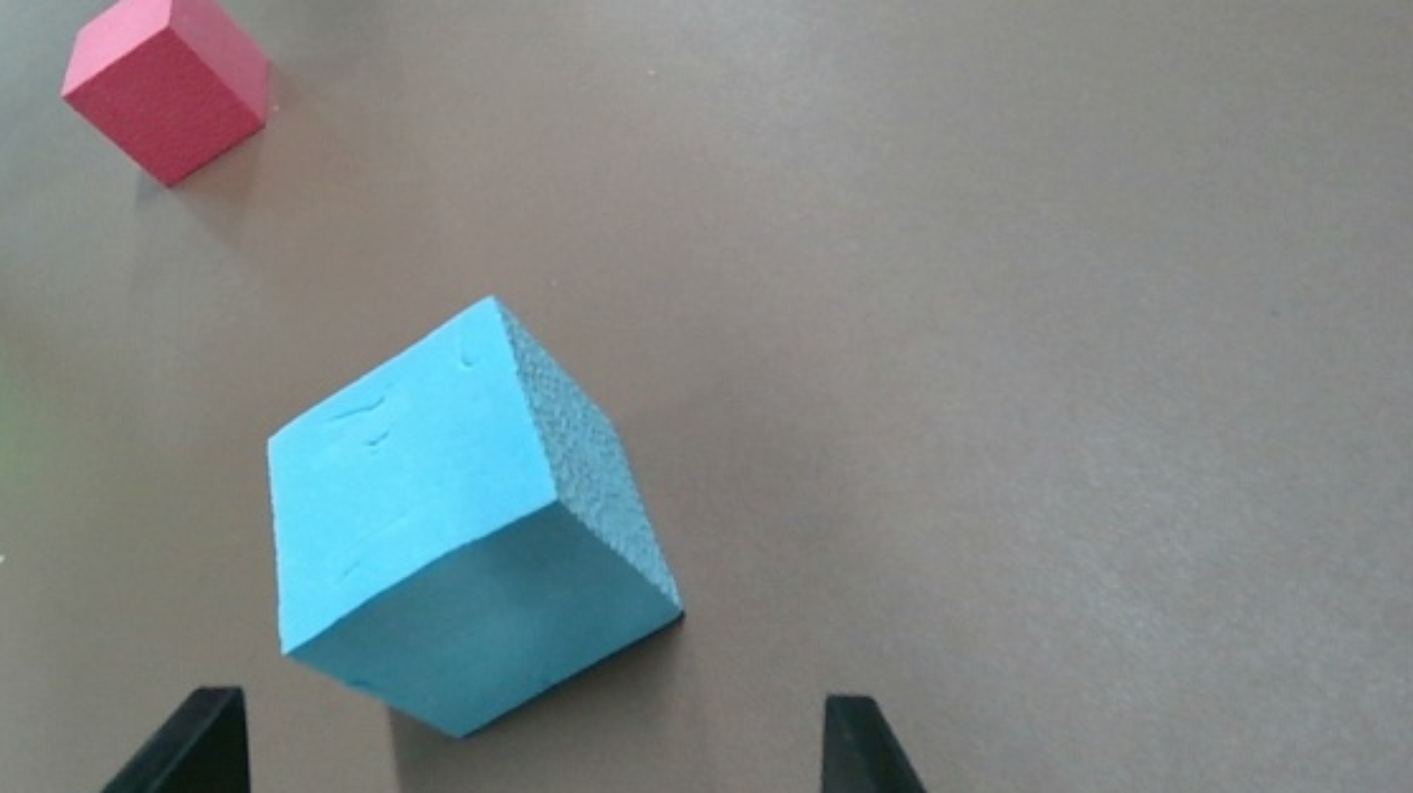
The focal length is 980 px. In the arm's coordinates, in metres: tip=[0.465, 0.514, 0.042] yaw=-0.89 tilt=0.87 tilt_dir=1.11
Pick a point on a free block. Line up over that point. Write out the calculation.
Free block: at (469, 556)
Going straight down, the gripper lands at: (670, 784)
Offset right in the picture: about -0.014 m
Offset up in the picture: about 0.031 m
Picture right, in the arm's axes = (cos(yaw), sin(yaw)) = (cos(-0.89), sin(-0.89)) = (0.629, -0.777)
Picture up, in the arm's axes = (-sin(yaw), cos(yaw)) = (0.777, 0.629)
Move = offset right * picture right + offset up * picture up = -0.014 * (0.629, -0.777) + 0.031 * (0.777, 0.629) = (0.015, 0.030) m
New position = tip + move = (0.465, 0.514) + (0.015, 0.030) = (0.480, 0.544) m
Distance to move = sqrt(0.015^2 + 0.030^2) = 0.034 m
Lined up to begin with (within 0.02 m)? 0.034 >= 0.02, so no
